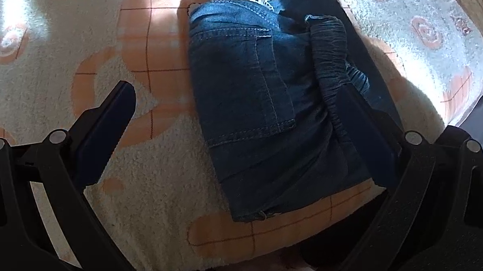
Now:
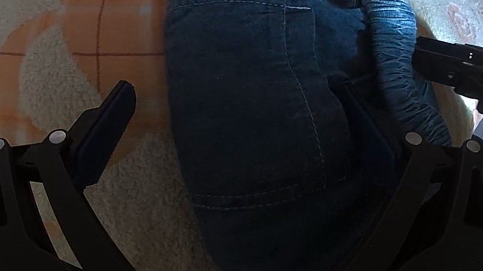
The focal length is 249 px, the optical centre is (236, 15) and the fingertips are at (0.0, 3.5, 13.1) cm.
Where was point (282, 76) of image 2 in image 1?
[255, 75]
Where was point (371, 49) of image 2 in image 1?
[311, 56]
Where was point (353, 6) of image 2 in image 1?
[304, 31]
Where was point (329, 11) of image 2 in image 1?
[283, 37]
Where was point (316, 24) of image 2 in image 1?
[274, 44]
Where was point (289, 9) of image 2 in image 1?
[258, 37]
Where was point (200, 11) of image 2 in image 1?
[209, 42]
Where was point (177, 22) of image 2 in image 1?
[196, 49]
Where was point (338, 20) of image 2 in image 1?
[289, 41]
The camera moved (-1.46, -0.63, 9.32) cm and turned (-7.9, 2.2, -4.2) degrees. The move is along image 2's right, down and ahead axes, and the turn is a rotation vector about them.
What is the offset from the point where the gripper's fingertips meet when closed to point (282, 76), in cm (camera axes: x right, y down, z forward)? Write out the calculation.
Match in image 1: (255, 75)
Lens distortion: small
Without the rotation = (255, 75) rotated by (7.9, -2.2, 4.2) degrees = (242, 40)
Shift in x = 242 - 282 = -40 px
Pixels from centre = 242 - 236 = 6 px
Depth = (focal length * move right - pixels from centre * move ahead) / shift = (249 * (-1.46) - 6 * 9.32) / (-40) = (-363.54 - 55.92) / (-40) = -419.46 / (-40) = 10.5 cm
Right of the camera = (x - centre x) * depth / focal length = (282 - 236) * 10.5 / 249 = 1.9 cm
Down from the camera = (y - centre y) * depth / focal length = (76 - 15) * 10.5 / 249 = 2.6 cm
Offset = (right, down, depth) - fingertips = (1.9, 2.6, 10.5) - (0.0, 3.5, 13.1) = (1.9, -0.9, -2.6) cm
Between the fingers? maybe
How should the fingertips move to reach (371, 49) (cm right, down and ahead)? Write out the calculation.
Match in image 1: (311, 56)
Lens distortion: too large to triangulate
Depth by eye ≈ 11.1 cm
Right of the camera ≈ 6.8 cm
Down from the camera ≈ 1.7 cm
Offset = (right, down, depth) - fingertips = (6.8, 1.7, 11.1) - (0.0, 3.5, 13.1) = (6.8, -1.8, -2.0) cm
Between the fingers? no
